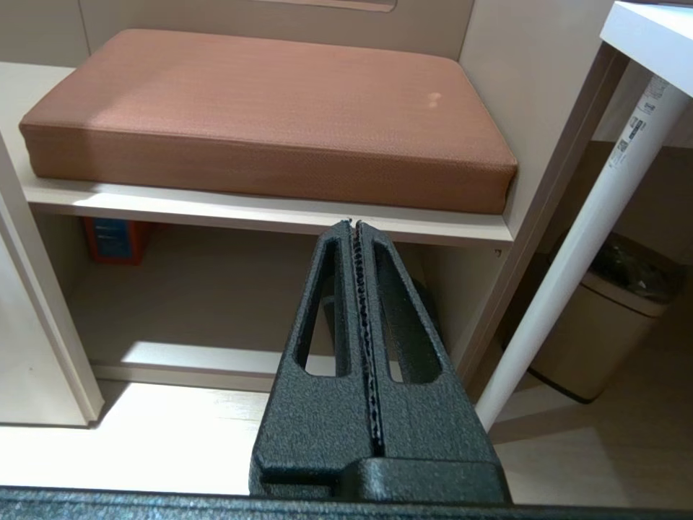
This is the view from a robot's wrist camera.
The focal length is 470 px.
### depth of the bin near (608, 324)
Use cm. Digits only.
87.0

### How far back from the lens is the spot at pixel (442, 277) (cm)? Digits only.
96.9

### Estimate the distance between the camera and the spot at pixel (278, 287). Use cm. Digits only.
104.4

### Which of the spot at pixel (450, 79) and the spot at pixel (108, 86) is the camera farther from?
spot at pixel (450, 79)

